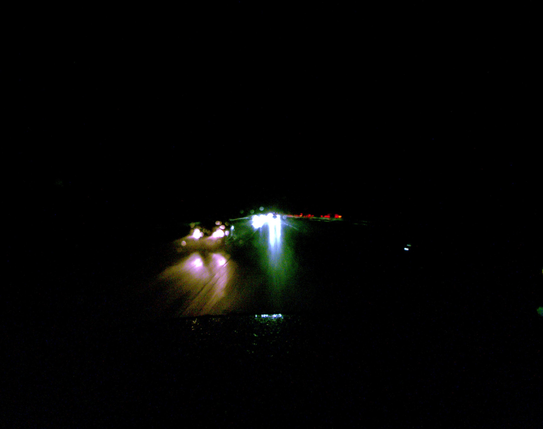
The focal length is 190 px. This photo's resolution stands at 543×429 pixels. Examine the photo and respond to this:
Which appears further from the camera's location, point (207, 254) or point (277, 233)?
point (277, 233)

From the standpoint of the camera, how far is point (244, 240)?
12956 mm

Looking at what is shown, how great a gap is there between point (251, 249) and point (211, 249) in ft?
6.74

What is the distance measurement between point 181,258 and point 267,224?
2479 centimetres

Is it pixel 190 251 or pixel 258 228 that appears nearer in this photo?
pixel 190 251

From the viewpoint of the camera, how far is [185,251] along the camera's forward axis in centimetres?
945

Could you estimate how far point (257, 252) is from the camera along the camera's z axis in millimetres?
8648

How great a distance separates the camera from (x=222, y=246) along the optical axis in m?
10.0

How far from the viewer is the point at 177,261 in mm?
7396

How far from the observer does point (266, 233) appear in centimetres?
1756

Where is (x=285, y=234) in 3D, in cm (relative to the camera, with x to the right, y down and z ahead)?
(104, 151, 1588)

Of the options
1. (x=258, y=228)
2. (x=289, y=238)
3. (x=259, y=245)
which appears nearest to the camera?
(x=259, y=245)

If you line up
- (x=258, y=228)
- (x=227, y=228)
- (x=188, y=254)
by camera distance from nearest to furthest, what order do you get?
(x=188, y=254)
(x=227, y=228)
(x=258, y=228)

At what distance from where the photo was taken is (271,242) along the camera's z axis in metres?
11.7

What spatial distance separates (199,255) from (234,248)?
1735 millimetres

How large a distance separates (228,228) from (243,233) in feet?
21.4

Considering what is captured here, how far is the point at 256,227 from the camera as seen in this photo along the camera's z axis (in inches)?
990

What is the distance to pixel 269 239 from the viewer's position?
12.9m

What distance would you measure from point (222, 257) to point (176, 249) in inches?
161

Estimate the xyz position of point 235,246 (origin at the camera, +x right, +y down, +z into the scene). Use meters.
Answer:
(-2.05, 1.65, 10.50)

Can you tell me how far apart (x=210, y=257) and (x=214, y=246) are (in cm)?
195

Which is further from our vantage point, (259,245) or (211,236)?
(259,245)

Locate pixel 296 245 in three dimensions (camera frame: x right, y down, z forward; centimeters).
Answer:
(129, 156, 1038)
